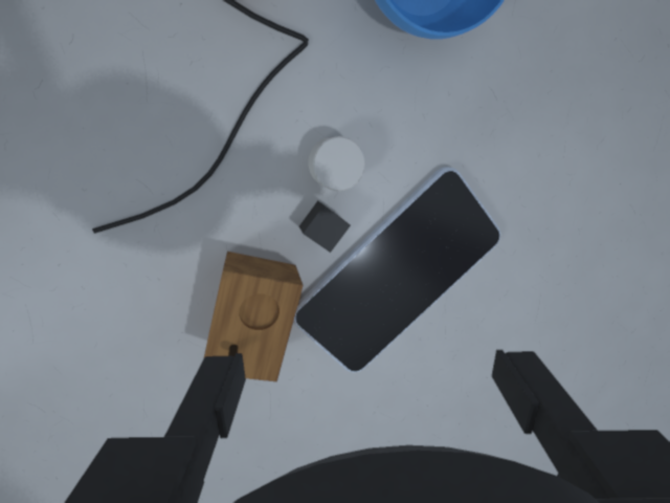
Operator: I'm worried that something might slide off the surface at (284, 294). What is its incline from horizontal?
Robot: 0 deg.
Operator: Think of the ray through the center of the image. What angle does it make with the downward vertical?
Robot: 20 deg.
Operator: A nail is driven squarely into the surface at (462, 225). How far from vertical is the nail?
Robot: 0 deg.
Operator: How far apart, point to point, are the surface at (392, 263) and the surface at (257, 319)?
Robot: 10 cm.
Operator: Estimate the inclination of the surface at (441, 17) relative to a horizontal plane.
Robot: 37 deg.
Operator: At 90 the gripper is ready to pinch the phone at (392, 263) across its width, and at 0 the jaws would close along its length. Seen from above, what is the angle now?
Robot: 41 deg.
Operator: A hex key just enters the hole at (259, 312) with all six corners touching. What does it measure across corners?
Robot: 2 cm.
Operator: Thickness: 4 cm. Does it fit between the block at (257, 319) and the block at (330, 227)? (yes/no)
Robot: No.
